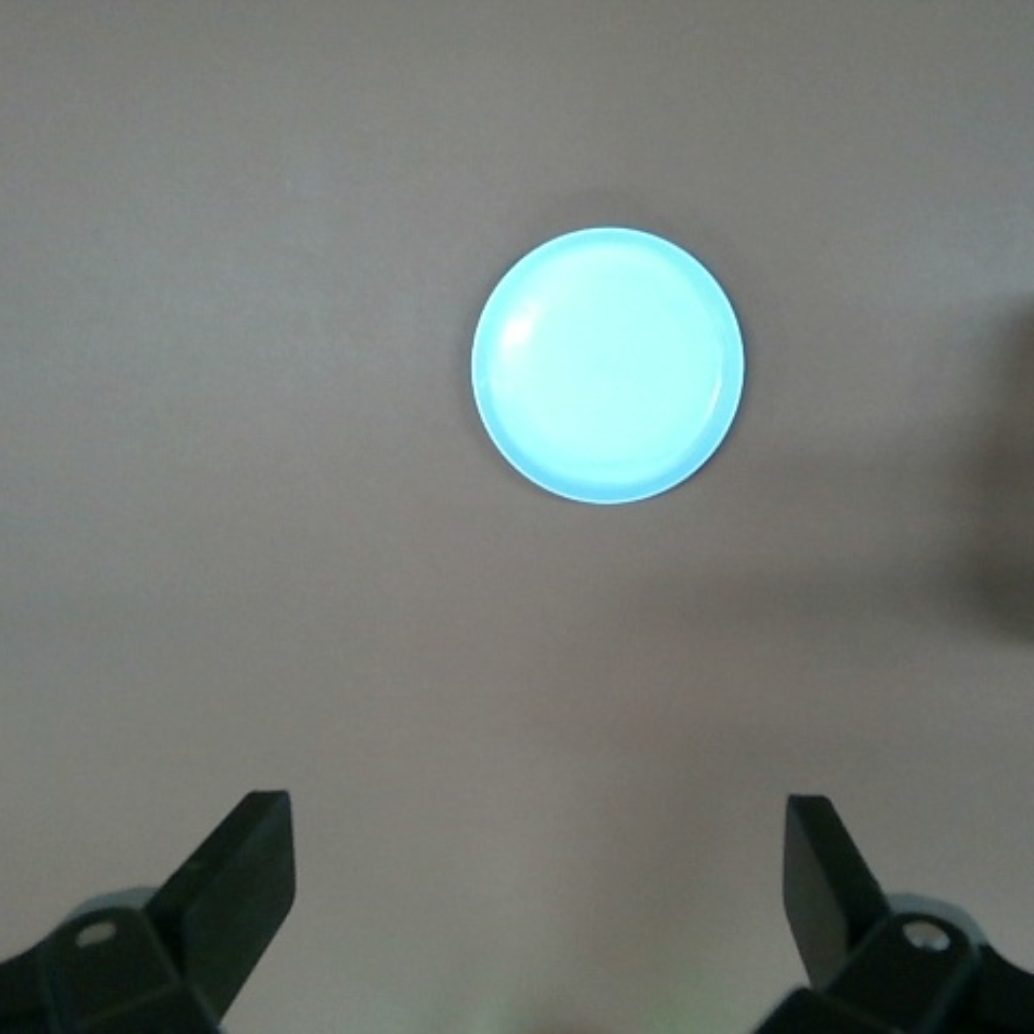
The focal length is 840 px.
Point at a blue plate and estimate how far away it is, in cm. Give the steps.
Pixel: (610, 334)
Edge pixels: (607, 229), (607, 502)
Size in pixels = 502 - 229 = 273 px
Actual size: about 18.5 cm
Distance from the camera = focal length * actual size / size in pixels = 840 * 18.5 / 273 = 56.9 cm
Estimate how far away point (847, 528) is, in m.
0.606
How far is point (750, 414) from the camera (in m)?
0.593
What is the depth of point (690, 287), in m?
0.568
